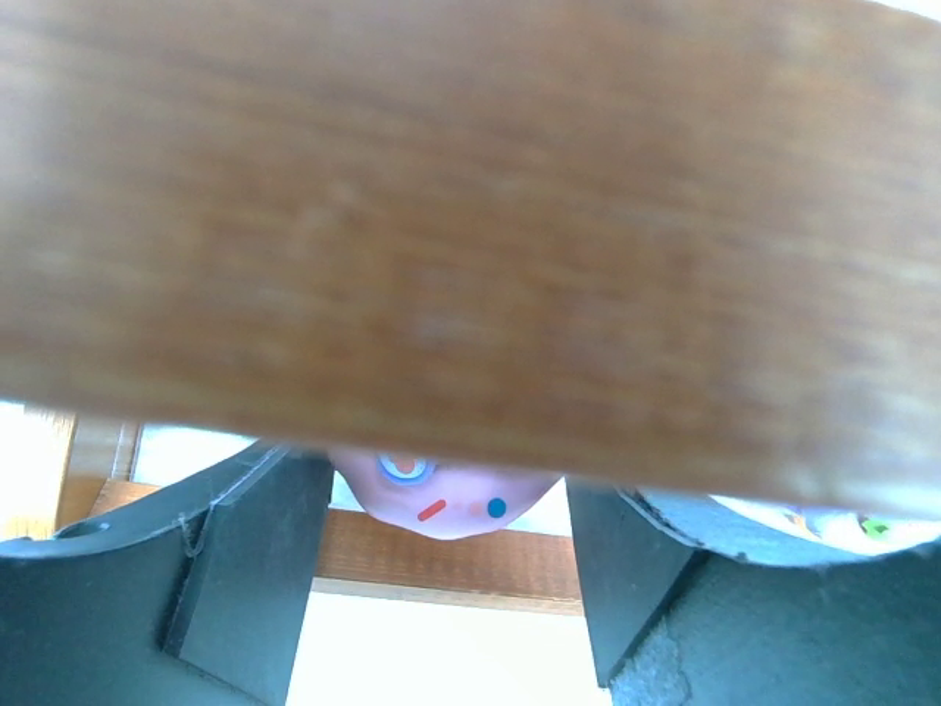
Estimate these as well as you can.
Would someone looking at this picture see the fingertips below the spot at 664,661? no
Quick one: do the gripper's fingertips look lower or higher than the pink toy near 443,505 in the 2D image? higher
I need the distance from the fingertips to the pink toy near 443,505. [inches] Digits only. 1.1
